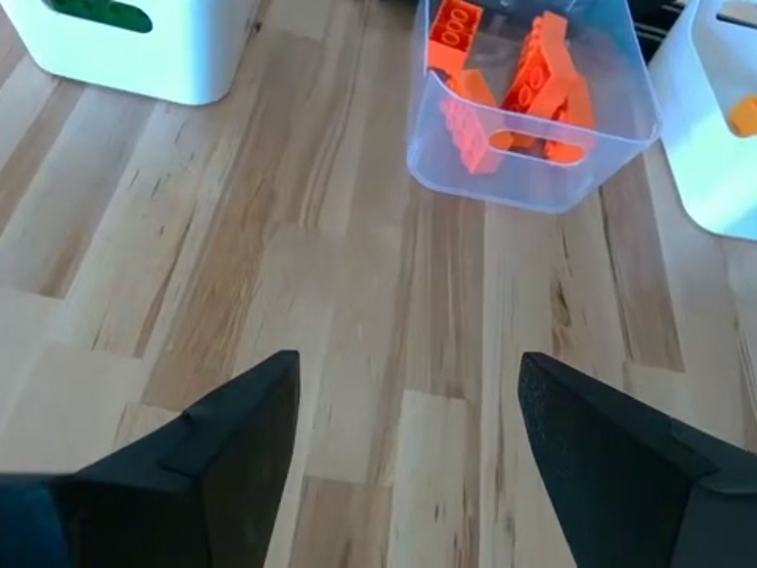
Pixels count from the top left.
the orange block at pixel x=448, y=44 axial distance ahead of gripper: 31.4 centimetres
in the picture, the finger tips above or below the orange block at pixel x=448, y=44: below
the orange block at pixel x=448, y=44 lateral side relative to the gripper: right
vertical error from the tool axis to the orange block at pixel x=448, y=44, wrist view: up: 9.6 centimetres
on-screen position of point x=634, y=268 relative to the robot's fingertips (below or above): above
